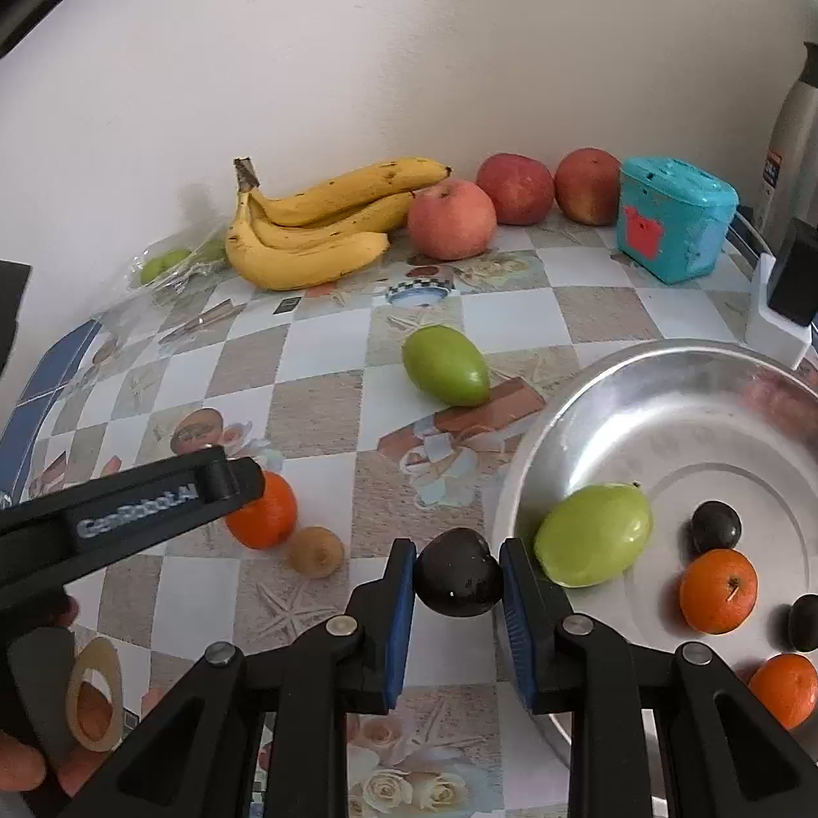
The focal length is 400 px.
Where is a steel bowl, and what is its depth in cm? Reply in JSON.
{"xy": [792, 478], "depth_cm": 17.1}
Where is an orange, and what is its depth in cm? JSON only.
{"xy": [263, 510], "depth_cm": 17.7}
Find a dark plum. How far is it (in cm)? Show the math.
Location: (459, 572)
Edges: (435, 537), (476, 616)
Span in the image = sqrt((476 - 435)**2 + (616 - 537)**2) = 89 px
True span ~ 2.6 cm
Depth = focal length * true span / span in the image = 400 * 2.6 / 89 = 11.7 cm
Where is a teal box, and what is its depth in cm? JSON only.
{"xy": [674, 219], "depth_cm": 22.0}
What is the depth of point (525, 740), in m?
0.134
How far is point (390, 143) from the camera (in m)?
0.330
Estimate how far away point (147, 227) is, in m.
0.356
